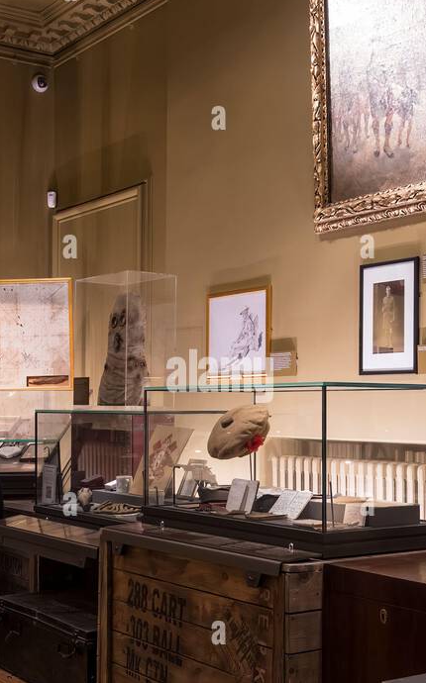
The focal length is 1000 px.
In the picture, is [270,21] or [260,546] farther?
[270,21]

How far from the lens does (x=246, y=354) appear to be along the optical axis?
227 inches

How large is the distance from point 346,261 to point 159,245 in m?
1.93

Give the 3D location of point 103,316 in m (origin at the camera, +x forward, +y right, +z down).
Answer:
(6.40, -0.69, -0.16)

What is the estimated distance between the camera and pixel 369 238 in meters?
5.01

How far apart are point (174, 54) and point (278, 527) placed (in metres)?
4.24

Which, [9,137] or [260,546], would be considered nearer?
[260,546]

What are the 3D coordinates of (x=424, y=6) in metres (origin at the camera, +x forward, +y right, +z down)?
(4.68, 0.96, -1.51)

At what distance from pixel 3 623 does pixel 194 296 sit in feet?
8.33

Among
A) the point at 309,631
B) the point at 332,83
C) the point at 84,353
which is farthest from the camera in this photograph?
the point at 84,353

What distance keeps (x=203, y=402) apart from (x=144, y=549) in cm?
58

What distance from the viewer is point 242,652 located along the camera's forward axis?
3063 mm

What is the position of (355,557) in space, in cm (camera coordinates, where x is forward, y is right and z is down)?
(309, 45, 68)

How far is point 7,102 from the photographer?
8.15m

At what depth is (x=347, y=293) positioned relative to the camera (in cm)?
512

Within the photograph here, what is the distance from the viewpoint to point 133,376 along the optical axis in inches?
237

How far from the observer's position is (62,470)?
188 inches

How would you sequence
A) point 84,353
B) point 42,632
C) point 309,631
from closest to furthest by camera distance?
point 309,631 → point 42,632 → point 84,353

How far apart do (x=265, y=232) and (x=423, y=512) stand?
107 inches

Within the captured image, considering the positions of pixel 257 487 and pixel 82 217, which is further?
pixel 82 217

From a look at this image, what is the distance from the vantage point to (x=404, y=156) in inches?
188

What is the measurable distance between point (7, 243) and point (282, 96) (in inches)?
126

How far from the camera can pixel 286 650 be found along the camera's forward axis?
2891 millimetres
